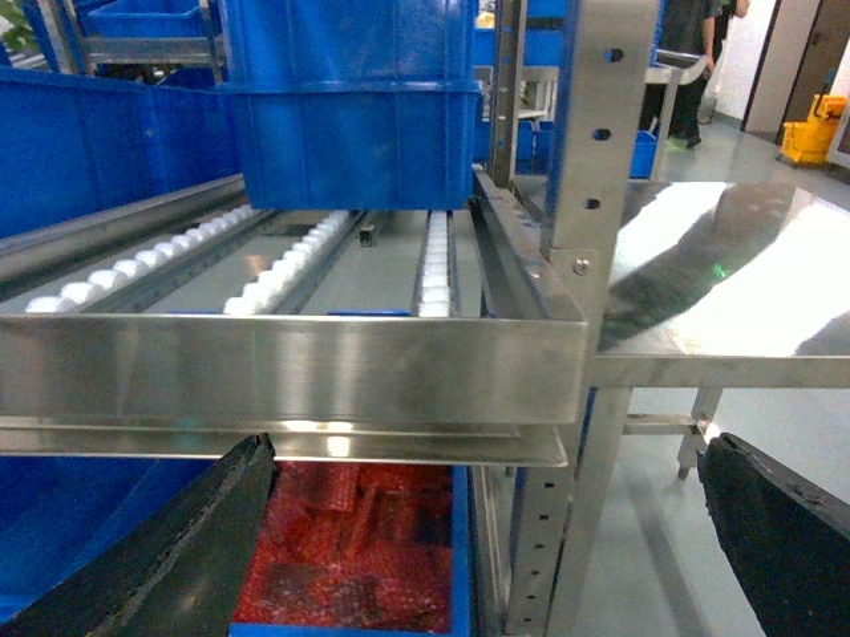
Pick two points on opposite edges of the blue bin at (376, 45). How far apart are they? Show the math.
Actual span ≈ 31.0 cm
Opposite edges: (230, 45), (470, 45)
Apparent span = 470 - 230 = 240 px
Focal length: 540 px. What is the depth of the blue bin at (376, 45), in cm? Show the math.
Depth = focal length × actual span / apparent span = 540 × 31.0 / 240 = 69.8 cm
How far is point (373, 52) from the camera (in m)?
0.68
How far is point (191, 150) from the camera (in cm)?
87.5
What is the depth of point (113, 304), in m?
0.46
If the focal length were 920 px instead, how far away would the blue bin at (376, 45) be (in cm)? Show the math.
Depth = focal length × actual span / apparent span = 920 × 31.0 / 240 = 118.8 cm
